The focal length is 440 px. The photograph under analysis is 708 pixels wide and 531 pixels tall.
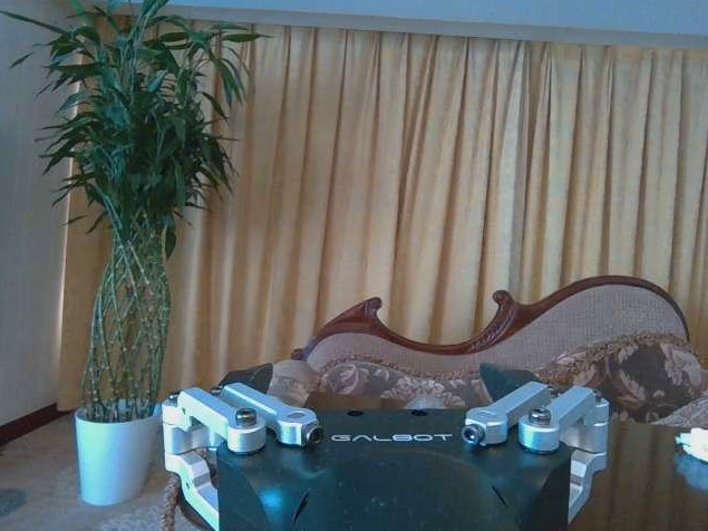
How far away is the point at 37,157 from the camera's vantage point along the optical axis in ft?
7.546

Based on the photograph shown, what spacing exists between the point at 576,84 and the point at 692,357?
1.596 meters

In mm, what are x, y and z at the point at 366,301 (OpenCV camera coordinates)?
(55, 162, 1961)

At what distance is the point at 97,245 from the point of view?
2.563m

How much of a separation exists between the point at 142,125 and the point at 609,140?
7.852 feet

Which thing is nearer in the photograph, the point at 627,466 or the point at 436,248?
the point at 627,466

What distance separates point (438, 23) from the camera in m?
2.345

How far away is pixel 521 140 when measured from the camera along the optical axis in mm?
2443

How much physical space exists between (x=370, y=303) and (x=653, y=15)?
1864 mm

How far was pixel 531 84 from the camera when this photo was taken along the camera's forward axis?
8.088ft

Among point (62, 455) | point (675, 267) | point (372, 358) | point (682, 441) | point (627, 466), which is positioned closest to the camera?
point (627, 466)

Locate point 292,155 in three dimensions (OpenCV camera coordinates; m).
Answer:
(-0.349, -0.624, 2.504)

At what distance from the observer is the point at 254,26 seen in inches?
97.33

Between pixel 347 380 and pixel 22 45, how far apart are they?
2.260 m

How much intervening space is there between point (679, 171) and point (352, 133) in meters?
1.837

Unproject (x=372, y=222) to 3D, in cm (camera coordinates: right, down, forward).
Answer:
(10.7, -24.2, 248.8)

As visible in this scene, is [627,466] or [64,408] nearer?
[627,466]

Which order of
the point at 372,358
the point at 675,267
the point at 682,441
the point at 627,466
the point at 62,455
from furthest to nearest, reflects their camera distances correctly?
the point at 675,267, the point at 62,455, the point at 372,358, the point at 682,441, the point at 627,466

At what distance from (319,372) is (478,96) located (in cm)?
177.1

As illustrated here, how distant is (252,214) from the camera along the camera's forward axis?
251.0 centimetres

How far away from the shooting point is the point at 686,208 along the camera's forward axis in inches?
95.45

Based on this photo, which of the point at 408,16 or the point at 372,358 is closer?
the point at 372,358

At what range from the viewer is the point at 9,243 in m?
2.173
